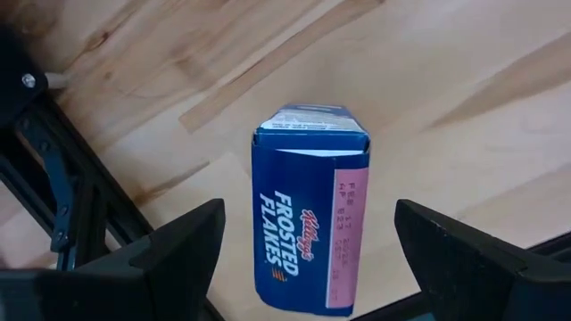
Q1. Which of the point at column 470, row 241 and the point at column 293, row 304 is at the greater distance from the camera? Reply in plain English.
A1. Depth comparison of the point at column 470, row 241 and the point at column 293, row 304: the farther is the point at column 293, row 304.

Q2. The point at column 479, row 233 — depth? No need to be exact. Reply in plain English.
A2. The estimated depth of the point at column 479, row 233 from the camera is 3 inches.

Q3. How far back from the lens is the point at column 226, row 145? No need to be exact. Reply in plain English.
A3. From the lens, the point at column 226, row 145 is about 9 inches away.

